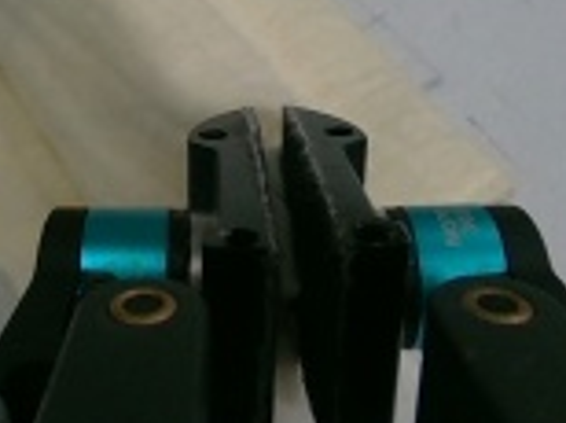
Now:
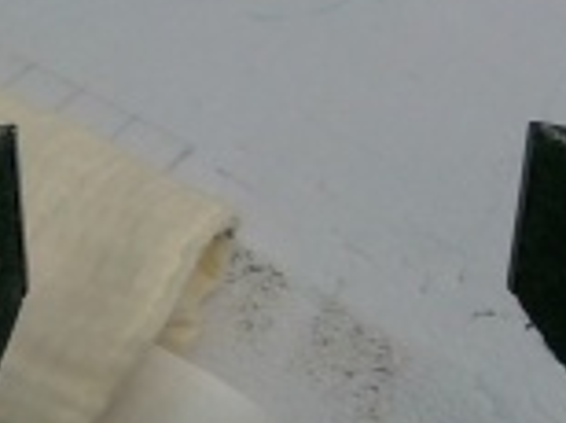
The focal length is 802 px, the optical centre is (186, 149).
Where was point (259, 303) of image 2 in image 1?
hidden
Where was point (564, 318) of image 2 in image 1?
on the gripper
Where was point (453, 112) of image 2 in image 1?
out of view
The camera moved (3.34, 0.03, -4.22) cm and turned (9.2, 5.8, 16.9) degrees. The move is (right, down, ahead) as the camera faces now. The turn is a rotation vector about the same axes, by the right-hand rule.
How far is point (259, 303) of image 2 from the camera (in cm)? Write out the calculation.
In image 1: hidden, so can't triangulate
Estimated depth ≈ 18.4 cm
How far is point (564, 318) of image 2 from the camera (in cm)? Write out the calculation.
In image 1: it moves with the camera, so can't triangulate
Estimated depth ≈ 9.2 cm
